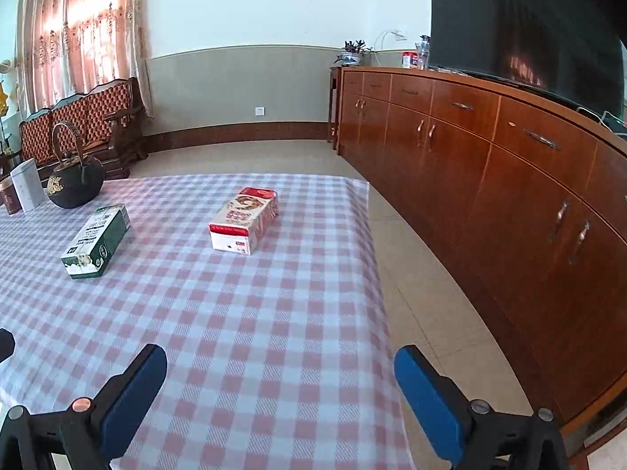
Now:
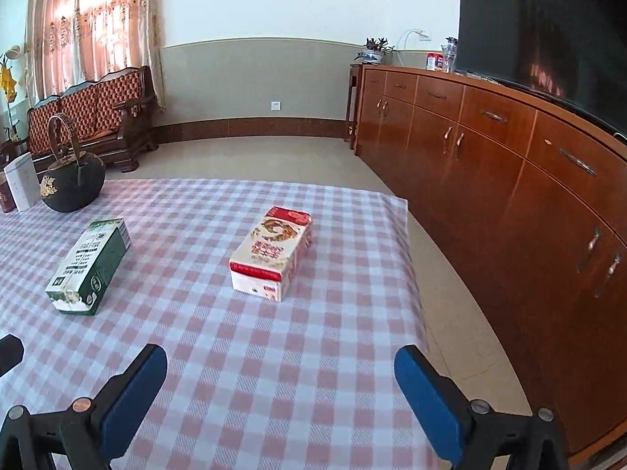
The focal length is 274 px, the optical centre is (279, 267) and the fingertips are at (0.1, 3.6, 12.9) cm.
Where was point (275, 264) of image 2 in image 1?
[243, 223]
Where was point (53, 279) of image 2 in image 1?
[66, 251]
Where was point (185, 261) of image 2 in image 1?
[175, 233]
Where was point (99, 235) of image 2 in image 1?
[104, 216]
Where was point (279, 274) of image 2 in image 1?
[246, 229]
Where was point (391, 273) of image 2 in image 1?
[344, 232]
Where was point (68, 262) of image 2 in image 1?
[80, 236]
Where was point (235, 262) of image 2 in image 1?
[213, 224]
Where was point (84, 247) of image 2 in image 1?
[92, 225]
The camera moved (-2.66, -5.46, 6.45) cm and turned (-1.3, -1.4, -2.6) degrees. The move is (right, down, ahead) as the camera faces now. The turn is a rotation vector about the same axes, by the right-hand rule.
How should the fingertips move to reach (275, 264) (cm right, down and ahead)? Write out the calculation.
In image 1: (243, 223)
Lens distortion: small
Corrected for the turn = (243, 223) rotated by (1.3, 1.4, 2.6) degrees = (252, 215)
Shift in y = 215 − 264 = -49 px
Pixels from centre = 215 − 267 = -52 px
Depth = (focal length × move down − pixels from centre × move ahead) / shift = (274 × (-5.46) − (-52) × 6.45) / (-49) = (-1496.04 − (-335.4)) / (-49) = -1160.64 / (-49) = 23.7 cm
Right of the camera = (x − centre x) × depth / focal length = (275 − 279) × 23.7 / 274 = -0.3 cm
Down from the camera = (y − centre y) × depth / focal length = (264 − 267) × 23.7 / 274 = -0.3 cm
From the fingertips = (right, down, depth) − fingertips = (-0.3, -0.3, 23.7) − (0.1, 3.6, 12.9) = (-0.4, -3.9, 10.8) cm
Between the fingers? no
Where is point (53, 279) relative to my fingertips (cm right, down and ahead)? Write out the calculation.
In image 1: (66, 251)
Lens distortion: too large to triangulate
Depth ≈ 21.8 cm
Right of the camera ≈ -24.2 cm
Down from the camera ≈ 1.2 cm
From the fingertips = (right, down, depth) − fingertips = (-24.2, 1.2, 21.8) − (0.1, 3.6, 12.9) = (-24.3, -2.4, 8.9) cm
Between the fingers? no
